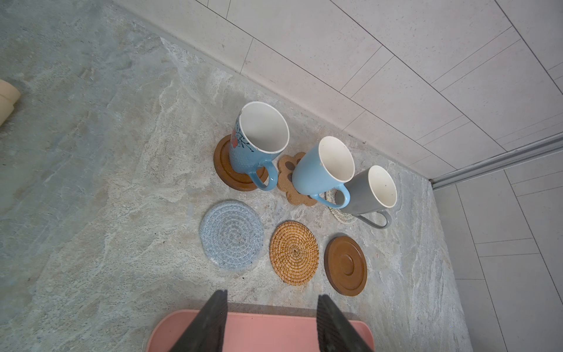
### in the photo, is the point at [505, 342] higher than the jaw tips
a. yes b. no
b

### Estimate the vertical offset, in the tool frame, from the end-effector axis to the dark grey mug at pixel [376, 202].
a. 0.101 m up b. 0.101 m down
b

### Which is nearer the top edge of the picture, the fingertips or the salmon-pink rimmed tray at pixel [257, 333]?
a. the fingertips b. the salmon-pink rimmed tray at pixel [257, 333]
a

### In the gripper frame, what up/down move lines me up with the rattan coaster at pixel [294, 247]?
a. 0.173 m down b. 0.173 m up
a

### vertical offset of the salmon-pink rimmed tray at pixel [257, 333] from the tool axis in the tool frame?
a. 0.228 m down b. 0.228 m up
a

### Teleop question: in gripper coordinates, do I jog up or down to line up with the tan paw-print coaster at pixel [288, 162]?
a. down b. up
a

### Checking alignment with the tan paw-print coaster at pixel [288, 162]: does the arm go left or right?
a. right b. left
a

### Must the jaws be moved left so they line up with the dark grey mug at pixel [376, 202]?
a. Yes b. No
b

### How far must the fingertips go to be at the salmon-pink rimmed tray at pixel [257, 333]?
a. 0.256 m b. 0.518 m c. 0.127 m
a

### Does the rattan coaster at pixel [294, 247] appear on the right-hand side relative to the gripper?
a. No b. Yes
b

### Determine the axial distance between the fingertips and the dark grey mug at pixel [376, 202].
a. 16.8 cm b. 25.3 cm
b

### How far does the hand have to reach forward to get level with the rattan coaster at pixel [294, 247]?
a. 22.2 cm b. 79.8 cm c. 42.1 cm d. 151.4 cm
a

